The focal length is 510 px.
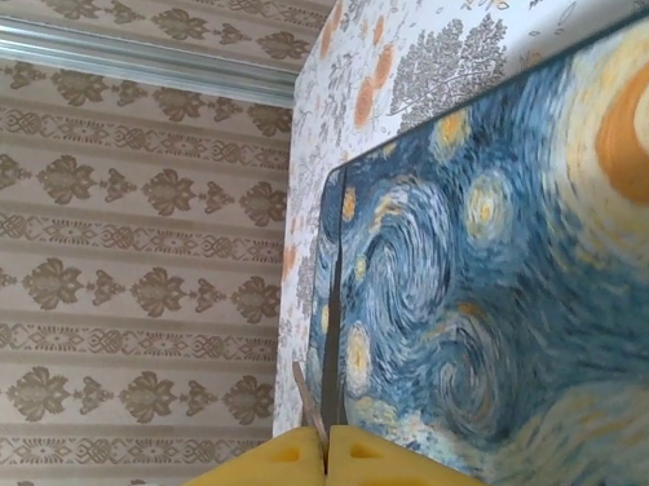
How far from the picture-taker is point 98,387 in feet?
2.137

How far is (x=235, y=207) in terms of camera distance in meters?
0.740

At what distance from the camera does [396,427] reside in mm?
128

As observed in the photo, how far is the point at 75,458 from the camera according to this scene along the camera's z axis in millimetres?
631

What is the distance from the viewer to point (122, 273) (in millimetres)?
682

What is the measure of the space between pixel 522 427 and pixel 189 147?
2.246ft

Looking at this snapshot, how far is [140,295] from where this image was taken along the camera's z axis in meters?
0.684

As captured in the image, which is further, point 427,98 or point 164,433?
point 164,433

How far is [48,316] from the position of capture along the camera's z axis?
2.125 ft

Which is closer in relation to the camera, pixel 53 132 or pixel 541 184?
pixel 541 184

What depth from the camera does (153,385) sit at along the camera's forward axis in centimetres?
67.1

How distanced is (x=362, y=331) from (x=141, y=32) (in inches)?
26.04

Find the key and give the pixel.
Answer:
[309, 406]

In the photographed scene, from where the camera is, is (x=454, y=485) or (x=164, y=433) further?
(x=164, y=433)

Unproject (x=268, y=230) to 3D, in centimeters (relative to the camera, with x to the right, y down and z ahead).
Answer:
(-8.3, -1.8, 74.8)

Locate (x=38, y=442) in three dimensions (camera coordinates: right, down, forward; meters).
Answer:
(-0.364, 0.254, 0.622)

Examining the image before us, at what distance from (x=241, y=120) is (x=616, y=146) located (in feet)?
2.300

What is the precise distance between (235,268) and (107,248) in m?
0.176
